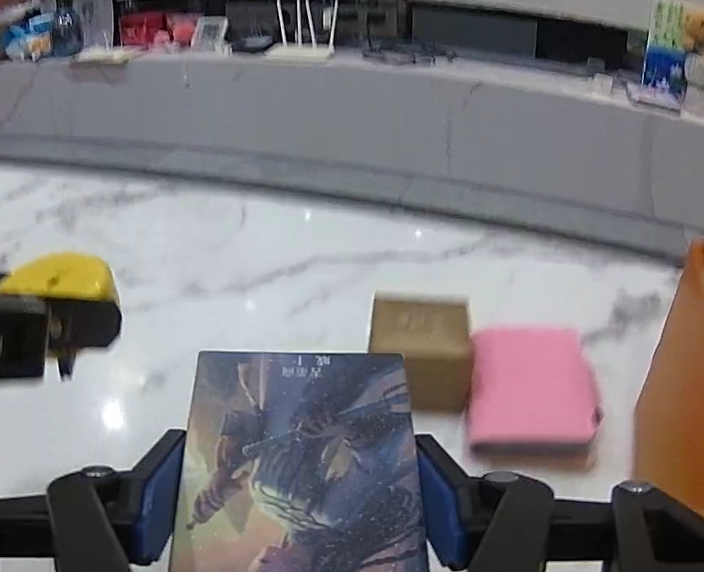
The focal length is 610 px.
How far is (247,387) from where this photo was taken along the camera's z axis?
0.134 metres

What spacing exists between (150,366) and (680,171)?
5.075ft

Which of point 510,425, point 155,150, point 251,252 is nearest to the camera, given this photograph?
point 510,425

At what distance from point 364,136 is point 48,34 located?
1.291 meters

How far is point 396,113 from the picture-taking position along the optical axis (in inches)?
65.87

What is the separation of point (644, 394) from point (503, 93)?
1.362 m

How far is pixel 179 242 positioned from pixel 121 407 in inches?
8.29

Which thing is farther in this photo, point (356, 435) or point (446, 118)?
point (446, 118)

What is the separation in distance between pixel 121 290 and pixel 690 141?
1511 mm

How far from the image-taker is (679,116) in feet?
4.708

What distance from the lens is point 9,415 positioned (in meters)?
0.327

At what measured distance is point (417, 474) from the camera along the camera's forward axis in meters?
0.117

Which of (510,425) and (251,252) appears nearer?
(510,425)

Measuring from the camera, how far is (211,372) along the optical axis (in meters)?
0.136

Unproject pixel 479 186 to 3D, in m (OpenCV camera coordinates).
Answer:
(0.360, -0.278, 1.697)

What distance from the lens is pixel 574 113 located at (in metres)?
1.507

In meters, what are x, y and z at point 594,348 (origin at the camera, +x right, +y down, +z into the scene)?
(0.171, 0.042, 0.407)

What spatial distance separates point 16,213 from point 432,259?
0.429 metres

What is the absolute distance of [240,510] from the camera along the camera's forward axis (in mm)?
111

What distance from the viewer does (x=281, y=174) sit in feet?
5.718

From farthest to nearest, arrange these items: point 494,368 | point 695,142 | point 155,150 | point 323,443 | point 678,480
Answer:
point 155,150 > point 695,142 > point 494,368 > point 678,480 > point 323,443

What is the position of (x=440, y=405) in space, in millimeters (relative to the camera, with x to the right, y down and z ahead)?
(51, 68, 345)

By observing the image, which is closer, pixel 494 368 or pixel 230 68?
pixel 494 368
